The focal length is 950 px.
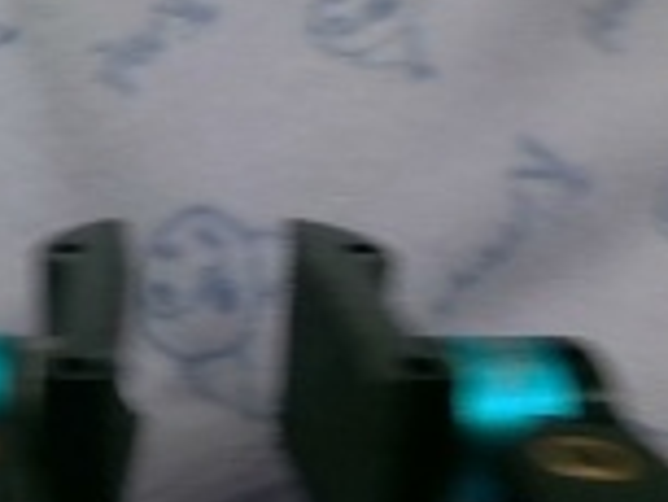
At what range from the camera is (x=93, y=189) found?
0.387 feet

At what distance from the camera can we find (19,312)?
0.326 feet

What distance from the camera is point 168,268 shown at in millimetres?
113

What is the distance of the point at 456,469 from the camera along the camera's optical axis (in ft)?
0.26

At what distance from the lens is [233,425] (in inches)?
3.99

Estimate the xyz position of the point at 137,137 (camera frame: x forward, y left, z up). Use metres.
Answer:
(0.127, 0.027, 0.015)

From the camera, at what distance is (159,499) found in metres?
0.10

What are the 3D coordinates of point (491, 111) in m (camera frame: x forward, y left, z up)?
(0.142, -0.021, 0.020)

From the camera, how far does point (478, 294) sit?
0.390 ft

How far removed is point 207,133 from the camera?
0.428 feet

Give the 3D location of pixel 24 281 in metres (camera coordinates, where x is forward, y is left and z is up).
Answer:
(0.103, 0.035, -0.003)

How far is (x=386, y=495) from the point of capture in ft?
0.26
